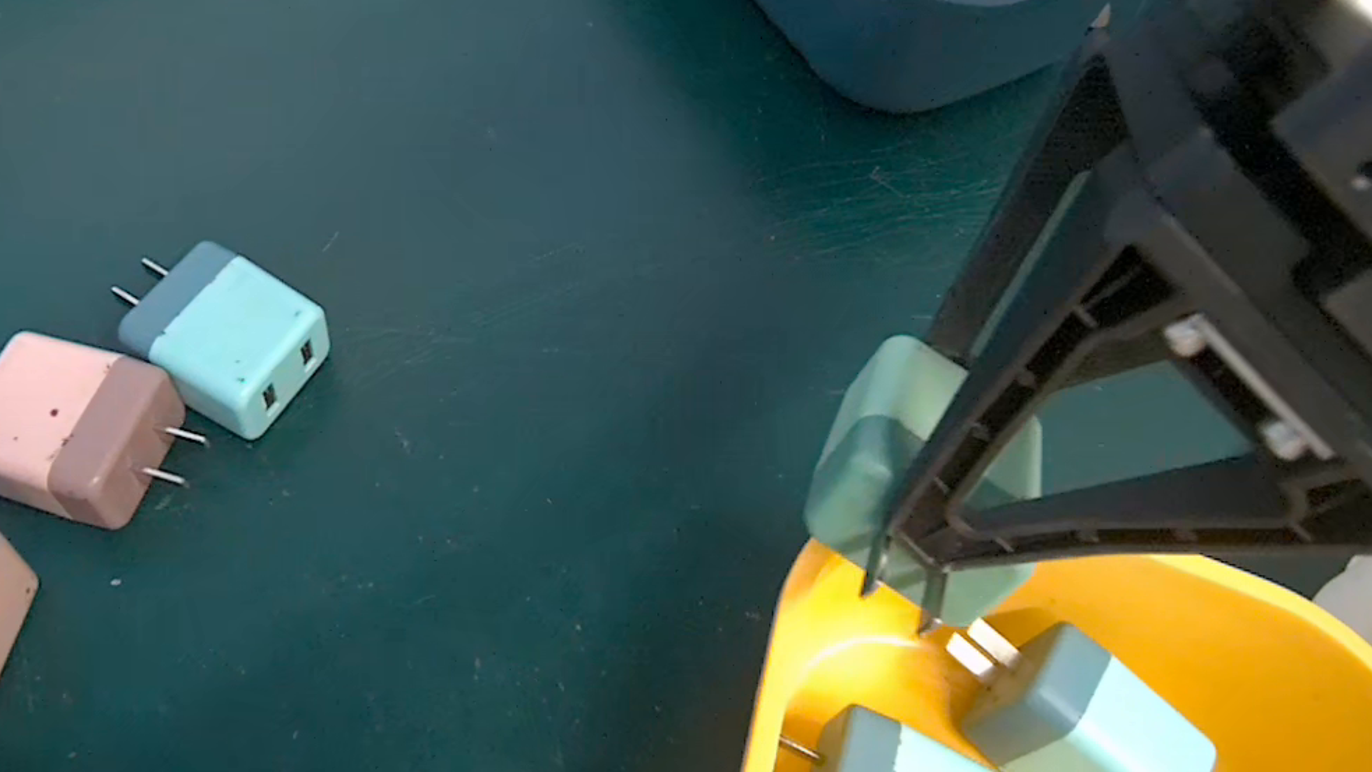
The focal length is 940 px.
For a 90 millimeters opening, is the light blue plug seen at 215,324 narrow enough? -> yes
